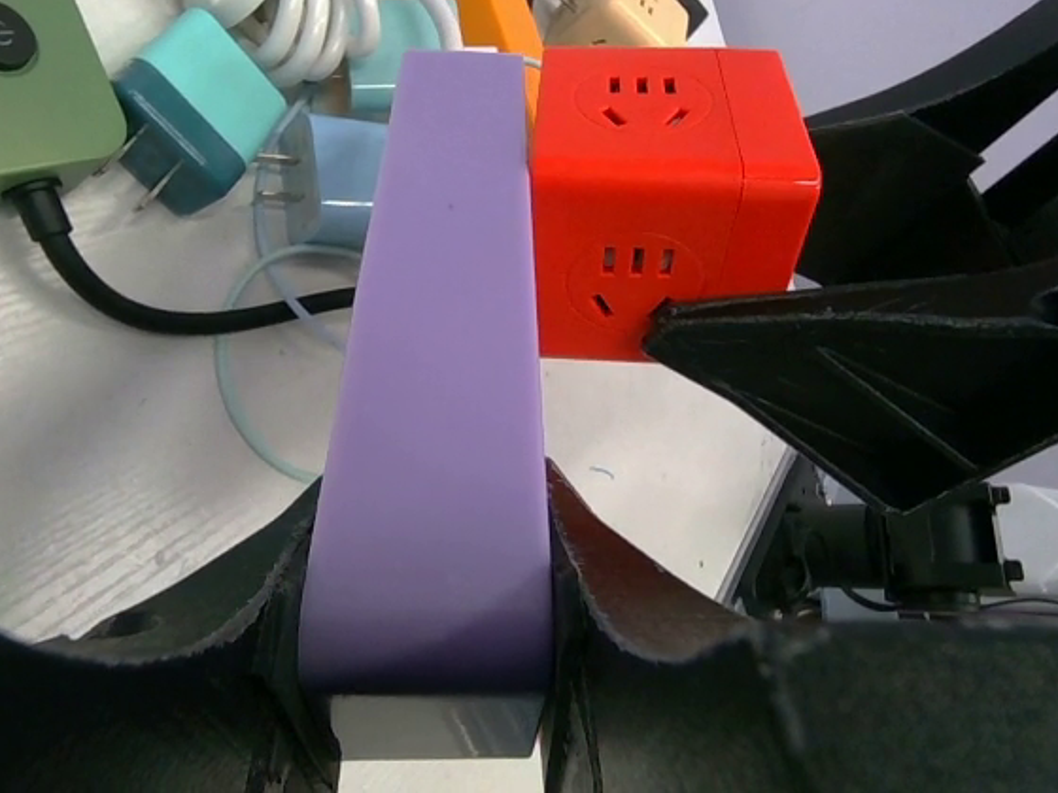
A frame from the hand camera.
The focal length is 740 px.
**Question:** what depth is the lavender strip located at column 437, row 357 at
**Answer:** 11.7 cm

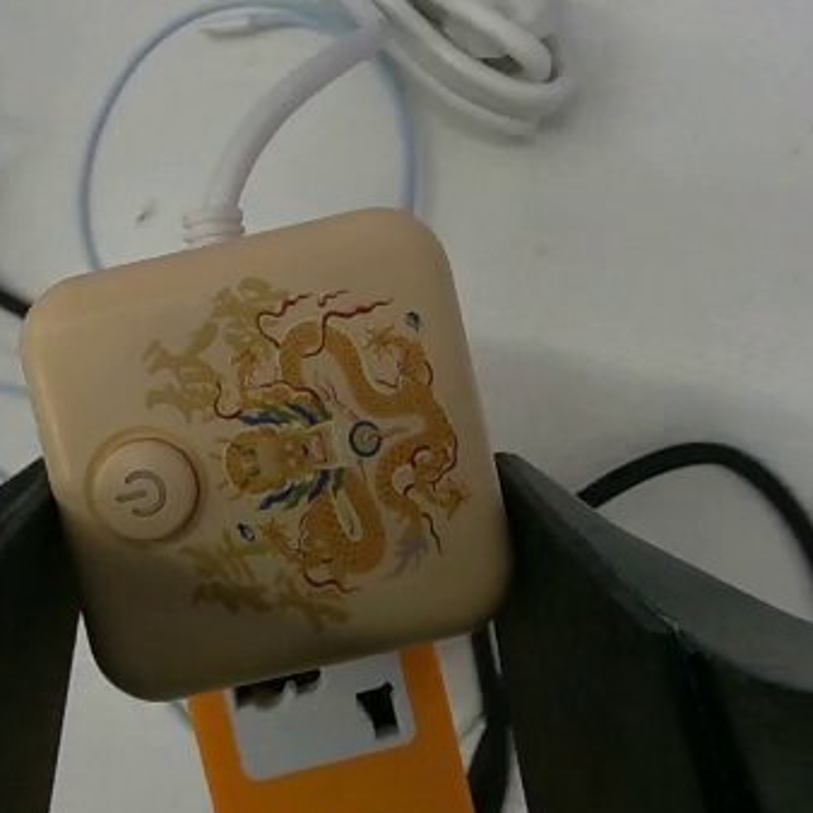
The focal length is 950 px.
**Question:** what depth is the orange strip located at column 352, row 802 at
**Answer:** 17.6 cm

